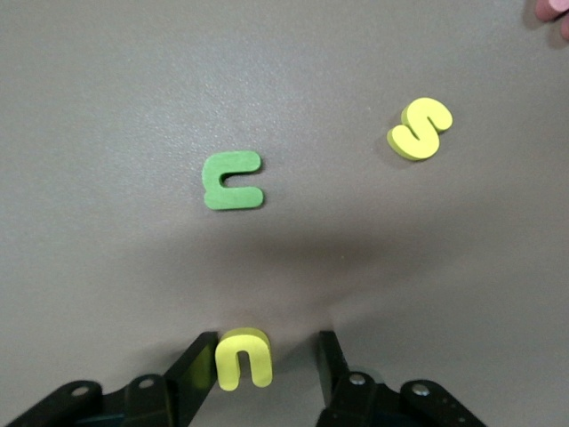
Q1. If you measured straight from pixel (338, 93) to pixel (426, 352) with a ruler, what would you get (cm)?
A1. Straight line: 12.0 cm.

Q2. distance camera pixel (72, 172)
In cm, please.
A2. Depth: 14.2 cm.

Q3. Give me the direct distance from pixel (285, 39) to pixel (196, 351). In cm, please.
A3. I'd say 13.2 cm.

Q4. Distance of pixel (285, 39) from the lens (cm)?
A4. 14.1 cm, roughly.

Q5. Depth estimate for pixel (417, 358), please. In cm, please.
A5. Somewhere near 15.3 cm.

